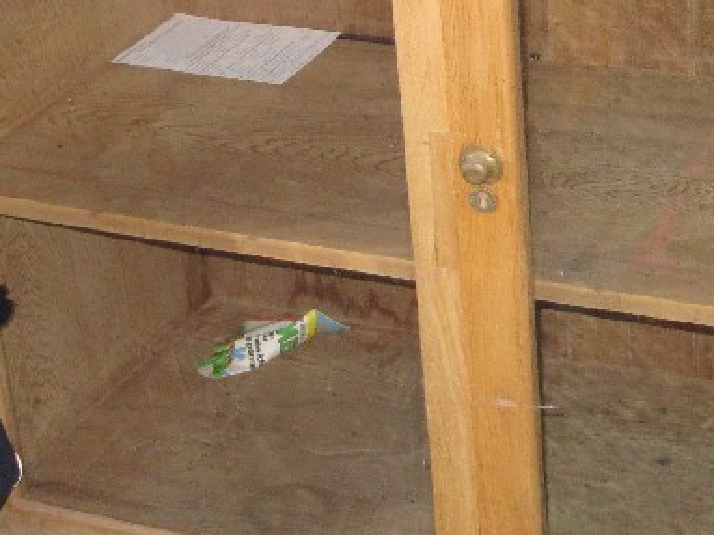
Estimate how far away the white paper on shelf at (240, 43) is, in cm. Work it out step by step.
Endpoints: (113, 60), (340, 32)
True size ≈ 25.4 cm
Apparent size = sqrt((340 - 113)^2 + (60 - 32)^2) = 229 px
Focal length ≈ 1870 px
Depth = focal length * true size / apparent size = 1870 * 25.4 / 229 = 207.4 cm
